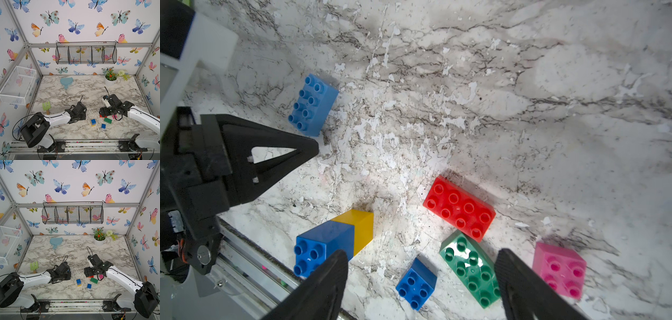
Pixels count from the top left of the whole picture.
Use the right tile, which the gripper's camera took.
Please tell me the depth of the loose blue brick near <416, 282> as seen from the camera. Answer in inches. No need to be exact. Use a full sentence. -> From the viewpoint of this photo, the loose blue brick near <416, 282> is 7 in away.
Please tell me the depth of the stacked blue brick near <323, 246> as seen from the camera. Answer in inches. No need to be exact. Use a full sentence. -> From the viewpoint of this photo, the stacked blue brick near <323, 246> is 6 in away.
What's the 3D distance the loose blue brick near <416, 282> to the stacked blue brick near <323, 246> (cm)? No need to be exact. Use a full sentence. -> distance from the loose blue brick near <416, 282> to the stacked blue brick near <323, 246> is roughly 10 cm
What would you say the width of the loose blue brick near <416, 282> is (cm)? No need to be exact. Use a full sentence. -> The real-world width of the loose blue brick near <416, 282> is close to 3 cm.
